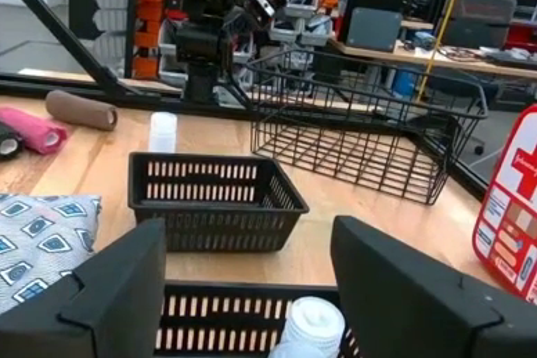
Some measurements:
**Question:** In the end effector's frame, what displacement reaches the bottle at [307, 331] (metres)? No need to be exact. Format: JSON Positive means right and up and forward.
**Answer:** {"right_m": 0.04, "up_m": -0.12, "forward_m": 0.10}

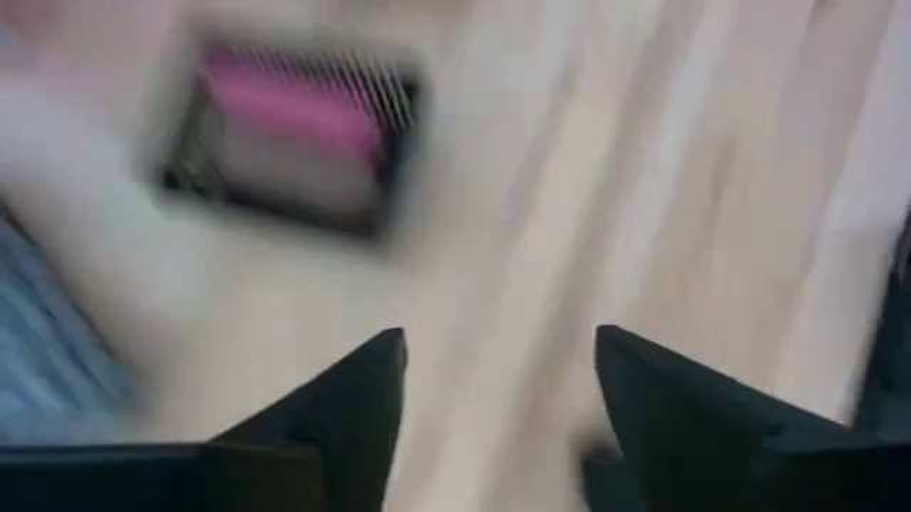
**Question:** In the end effector's frame, what displacement reaches the pink block at [292, 114] (metres)? No need to be exact. Format: JSON Use signs: + is right and up and forward.
**Answer:** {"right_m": -0.12, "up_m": 0.04, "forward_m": 0.21}

